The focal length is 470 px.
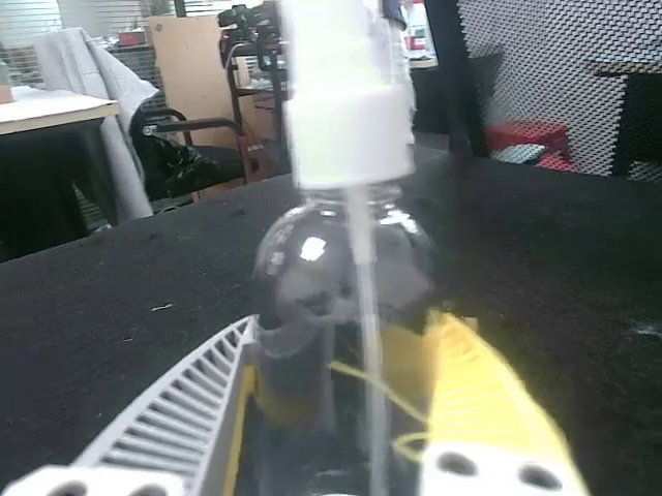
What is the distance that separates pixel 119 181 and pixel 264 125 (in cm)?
141.4

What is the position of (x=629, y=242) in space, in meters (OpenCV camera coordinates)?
(0.194, 0.000, 0.294)

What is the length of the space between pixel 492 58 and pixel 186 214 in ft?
0.964

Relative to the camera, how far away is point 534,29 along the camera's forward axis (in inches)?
14.54

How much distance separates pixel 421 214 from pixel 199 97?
2.622 meters

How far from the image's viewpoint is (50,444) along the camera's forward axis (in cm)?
17.8

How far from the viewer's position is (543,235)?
1.023 ft

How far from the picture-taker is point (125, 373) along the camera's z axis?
0.695 feet

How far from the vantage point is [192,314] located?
0.251 meters

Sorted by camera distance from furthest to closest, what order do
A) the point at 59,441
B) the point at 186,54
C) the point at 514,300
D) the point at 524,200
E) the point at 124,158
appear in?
the point at 186,54 → the point at 124,158 → the point at 524,200 → the point at 514,300 → the point at 59,441

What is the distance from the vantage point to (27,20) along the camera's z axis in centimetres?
258.0

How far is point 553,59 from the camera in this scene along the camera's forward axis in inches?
14.66

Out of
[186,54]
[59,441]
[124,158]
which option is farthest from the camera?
[186,54]

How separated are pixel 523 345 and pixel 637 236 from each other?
150 mm

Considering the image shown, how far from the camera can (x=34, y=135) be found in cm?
129.7

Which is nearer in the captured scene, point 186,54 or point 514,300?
point 514,300

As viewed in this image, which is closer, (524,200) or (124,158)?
(524,200)

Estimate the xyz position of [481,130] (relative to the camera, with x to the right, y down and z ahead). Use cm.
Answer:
(16.1, -11.0, 46.5)

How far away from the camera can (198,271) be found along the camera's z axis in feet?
0.971

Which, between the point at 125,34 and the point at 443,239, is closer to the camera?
the point at 443,239

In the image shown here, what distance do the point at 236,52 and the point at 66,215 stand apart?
157.8 cm

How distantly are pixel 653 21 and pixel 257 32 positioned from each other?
245.2 cm

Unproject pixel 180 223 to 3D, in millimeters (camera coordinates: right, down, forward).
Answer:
(-108, -15, 370)
